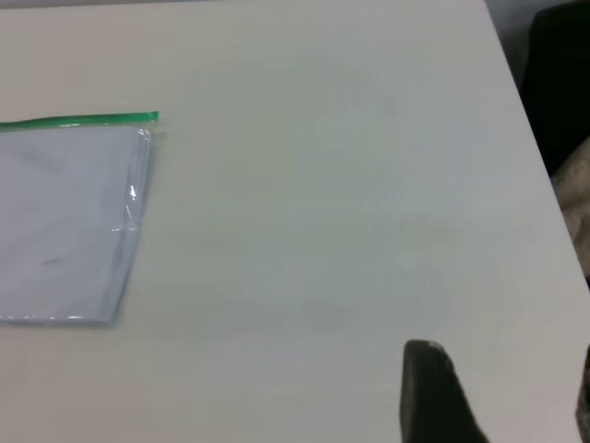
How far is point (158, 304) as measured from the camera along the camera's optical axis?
1.651 feet

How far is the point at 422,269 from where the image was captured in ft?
1.695

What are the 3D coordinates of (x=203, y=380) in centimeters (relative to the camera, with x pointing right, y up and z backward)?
(-7.2, -12.9, -46.9)

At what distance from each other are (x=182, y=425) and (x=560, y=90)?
2.975ft

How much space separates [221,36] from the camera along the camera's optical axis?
2.238 ft

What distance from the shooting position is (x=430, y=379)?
10.3 cm

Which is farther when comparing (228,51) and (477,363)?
(228,51)

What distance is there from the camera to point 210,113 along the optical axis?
61.8cm

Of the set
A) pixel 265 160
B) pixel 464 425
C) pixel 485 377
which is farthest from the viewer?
pixel 265 160

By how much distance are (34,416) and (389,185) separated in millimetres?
379

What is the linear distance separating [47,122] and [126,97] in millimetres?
88

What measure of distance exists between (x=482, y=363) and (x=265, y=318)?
187 millimetres

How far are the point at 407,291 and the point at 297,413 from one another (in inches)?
5.72

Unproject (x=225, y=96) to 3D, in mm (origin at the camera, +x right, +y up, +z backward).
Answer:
(-73, 146, -631)

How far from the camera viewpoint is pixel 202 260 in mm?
525

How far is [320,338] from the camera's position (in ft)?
1.593

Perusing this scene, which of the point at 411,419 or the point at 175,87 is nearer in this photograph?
the point at 411,419

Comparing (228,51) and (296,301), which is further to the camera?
(228,51)

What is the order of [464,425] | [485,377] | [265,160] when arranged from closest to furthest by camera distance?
[464,425] < [485,377] < [265,160]

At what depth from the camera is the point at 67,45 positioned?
0.675 m

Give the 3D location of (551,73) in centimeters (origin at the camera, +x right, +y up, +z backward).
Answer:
(46.5, 27.2, -100.7)

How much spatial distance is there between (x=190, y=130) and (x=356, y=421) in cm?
34.2

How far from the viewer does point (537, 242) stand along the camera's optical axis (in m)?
0.528
